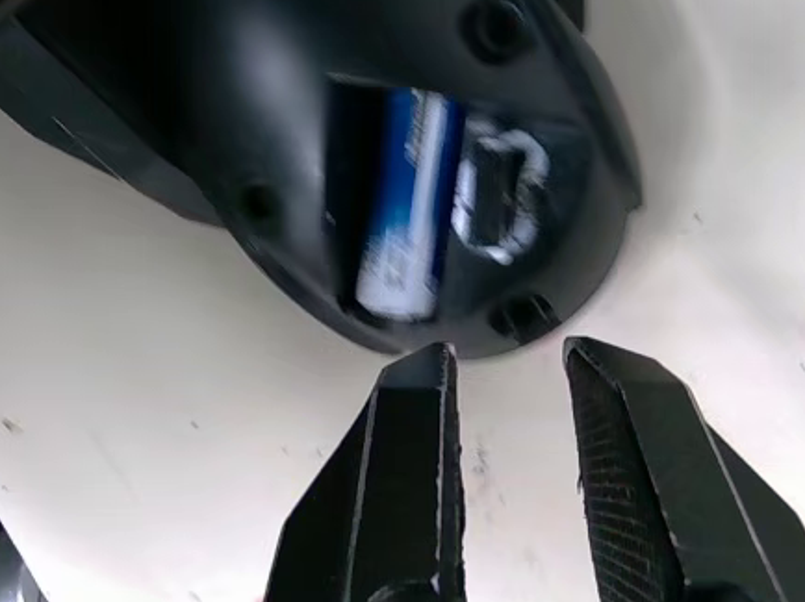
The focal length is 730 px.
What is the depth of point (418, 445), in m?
0.071
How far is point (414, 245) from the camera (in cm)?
11.1
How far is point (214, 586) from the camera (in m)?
0.165
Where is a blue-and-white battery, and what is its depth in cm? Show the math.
Position in the image: (425, 121)
Edge pixels: (376, 200), (449, 212)
Apparent size = √((449 − 376)² + (212 − 200)²) = 74 px
Actual size ≈ 1.1 cm
Distance from the camera = focal length × actual size ÷ apparent size = 730 × 1.1 ÷ 74 = 10.9 cm
